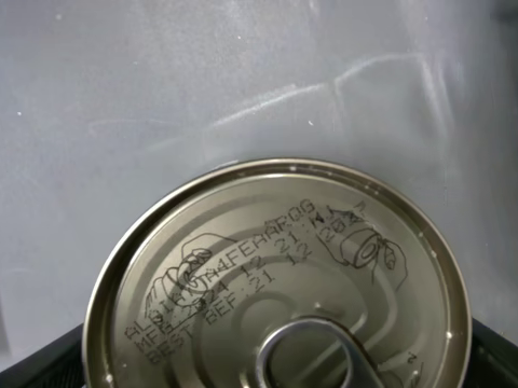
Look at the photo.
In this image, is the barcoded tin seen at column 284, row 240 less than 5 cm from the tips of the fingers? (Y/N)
Y
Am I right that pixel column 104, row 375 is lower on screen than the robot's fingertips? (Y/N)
Y
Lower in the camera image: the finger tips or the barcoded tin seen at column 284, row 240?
the finger tips
